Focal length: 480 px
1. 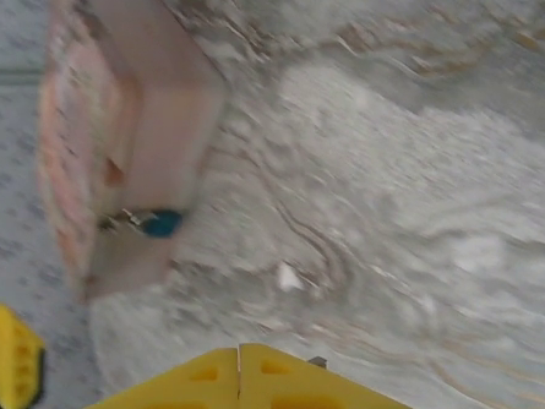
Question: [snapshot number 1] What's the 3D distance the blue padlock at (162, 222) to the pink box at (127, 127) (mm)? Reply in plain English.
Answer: The distance of the blue padlock at (162, 222) from the pink box at (127, 127) is about 106 millimetres.

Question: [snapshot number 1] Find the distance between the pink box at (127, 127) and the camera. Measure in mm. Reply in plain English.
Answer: Looking through the camera, the pink box at (127, 127) is about 306 millimetres away.

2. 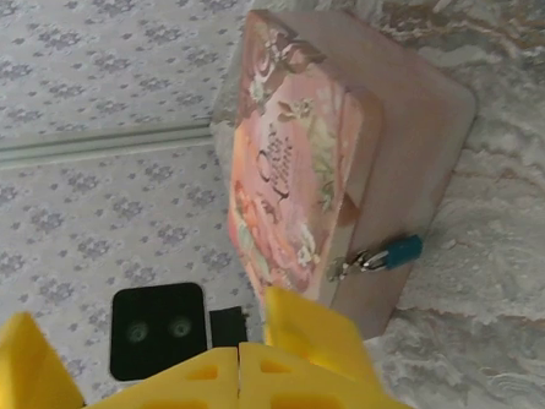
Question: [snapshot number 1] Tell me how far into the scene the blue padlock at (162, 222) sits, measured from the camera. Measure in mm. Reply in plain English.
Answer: The estimated depth of the blue padlock at (162, 222) from the camera is 391 millimetres.

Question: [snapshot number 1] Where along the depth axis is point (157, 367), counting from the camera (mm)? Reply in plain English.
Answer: The picture puts point (157, 367) at a depth of 521 millimetres.

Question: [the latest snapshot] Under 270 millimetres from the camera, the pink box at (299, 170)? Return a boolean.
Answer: false

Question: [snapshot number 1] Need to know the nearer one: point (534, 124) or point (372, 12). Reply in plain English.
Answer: Of the two, point (534, 124) and point (372, 12), the one nearest the camera is point (534, 124).

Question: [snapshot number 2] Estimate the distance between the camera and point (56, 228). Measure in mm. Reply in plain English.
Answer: The distance between the lens and point (56, 228) is 746 millimetres.

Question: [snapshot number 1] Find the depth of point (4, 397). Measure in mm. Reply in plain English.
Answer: The depth of point (4, 397) is 262 millimetres.

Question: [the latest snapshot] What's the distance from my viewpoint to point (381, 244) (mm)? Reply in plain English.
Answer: The picture puts point (381, 244) at a depth of 339 millimetres.

